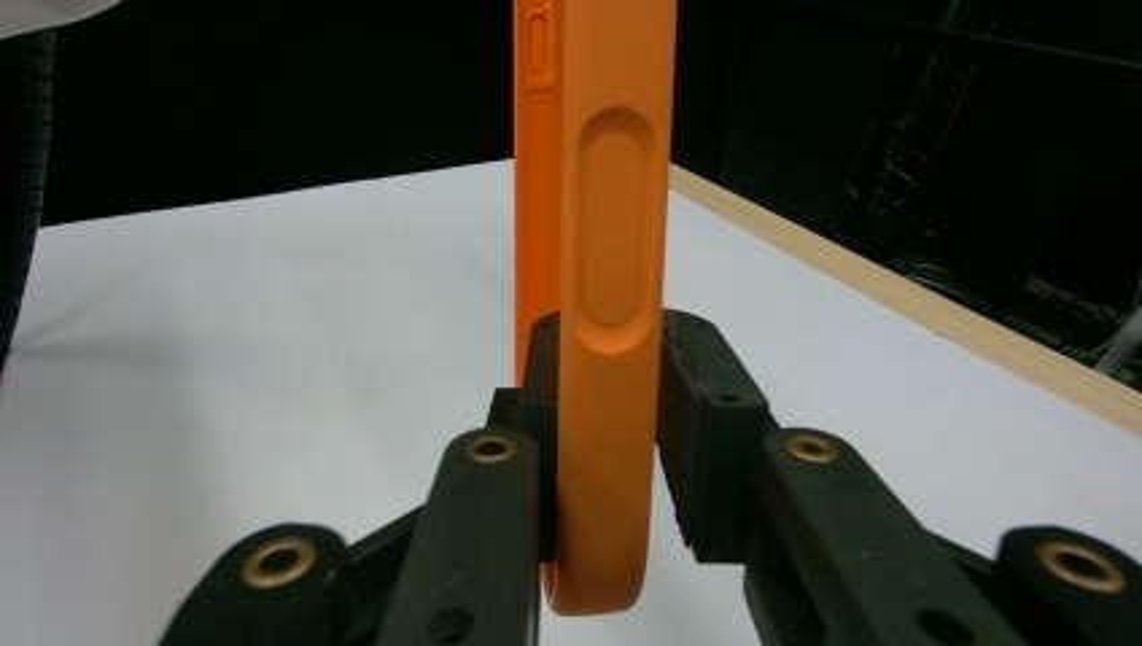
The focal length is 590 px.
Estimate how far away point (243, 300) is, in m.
0.364
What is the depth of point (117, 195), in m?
0.653
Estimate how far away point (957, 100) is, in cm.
169.9
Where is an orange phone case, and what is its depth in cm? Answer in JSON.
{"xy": [615, 33], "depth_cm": 6.2}
